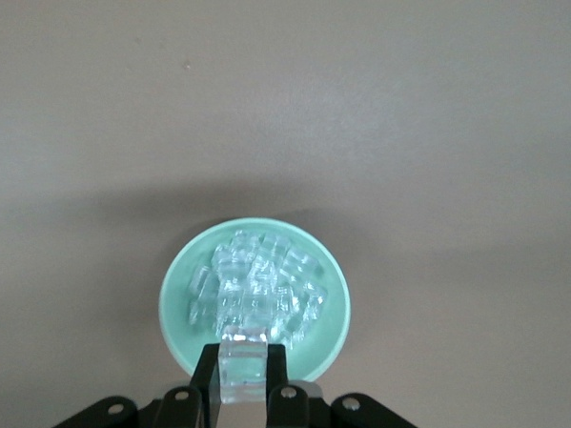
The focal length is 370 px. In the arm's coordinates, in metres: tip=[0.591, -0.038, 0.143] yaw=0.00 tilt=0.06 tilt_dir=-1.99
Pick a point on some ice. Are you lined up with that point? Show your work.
Ice: pixel (258, 277)
Where the gripper would land: (243, 364)
Error right in the image: about 0.002 m
Error up in the image: about 0.001 m
Image right, in the arm's axes = (cos(yaw), sin(yaw)) = (cos(0.00), sin(0.00)) = (1.000, 0.000)
Image up, in the arm's axes = (-sin(yaw), cos(yaw)) = (0.000, 1.000)
Move = error right * image right + error up * image up = 0.002 * (1.000, 0.000) + 0.001 * (0.000, 1.000) = (0.002, 0.001) m
New position = tip + move = (0.591, -0.038) + (0.002, 0.001) = (0.593, -0.037) m
Length of the move = sqrt(0.002^2 + 0.001^2) = 0.002 m
Lined up (within 0.02 m)? 0.002 < 0.02, so yes
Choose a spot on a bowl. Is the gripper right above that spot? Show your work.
Bowl: pixel (331, 324)
Where the gripper would land: (243, 364)
Error right in the image: about 0.056 m
Error up in the image: about -0.031 m (as if seen from straight overhead; perspective puts the point's pixel above the landing spot)
Image right, in the arm's axes = (cos(yaw), sin(yaw)) = (cos(0.00), sin(0.00)) = (1.000, 0.000)
Image up, in the arm's axes = (-sin(yaw), cos(yaw)) = (0.000, 1.000)
Move = error right * image right + error up * image up = 0.056 * (1.000, 0.000) + (-0.031) * (0.000, 1.000) = (0.056, -0.031) m
New position = tip + move = (0.591, -0.038) + (0.056, -0.031) = (0.647, -0.069) m
Length of the move = sqrt(0.056^2 + (-0.031)^2) = 0.064 m
Lined up (within 0.02 m)? 0.064 >= 0.02, so no
